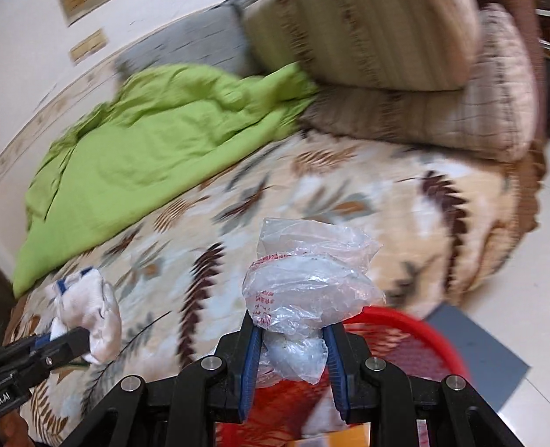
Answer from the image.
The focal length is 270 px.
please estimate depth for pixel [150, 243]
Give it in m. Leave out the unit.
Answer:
0.553
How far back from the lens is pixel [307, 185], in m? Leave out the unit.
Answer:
0.481
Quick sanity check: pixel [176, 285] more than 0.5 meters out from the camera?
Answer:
nope
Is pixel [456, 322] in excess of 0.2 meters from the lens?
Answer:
yep
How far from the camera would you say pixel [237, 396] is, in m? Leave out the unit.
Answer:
0.064
